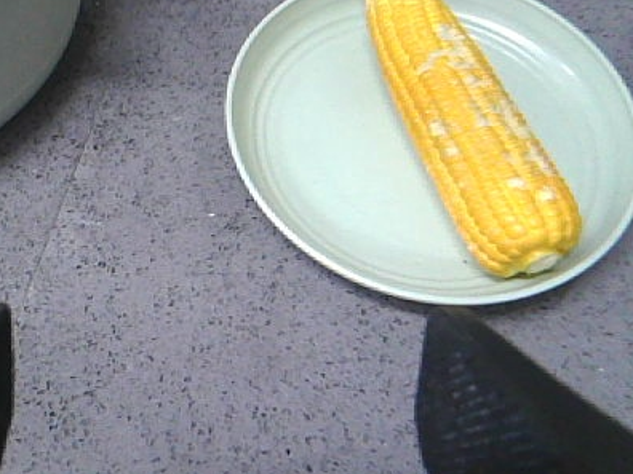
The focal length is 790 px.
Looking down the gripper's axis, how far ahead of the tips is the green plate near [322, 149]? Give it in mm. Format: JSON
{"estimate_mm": 266}

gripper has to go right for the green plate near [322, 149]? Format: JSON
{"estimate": true}

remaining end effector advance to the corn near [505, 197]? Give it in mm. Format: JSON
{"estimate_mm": 200}

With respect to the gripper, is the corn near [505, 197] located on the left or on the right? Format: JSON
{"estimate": "right"}

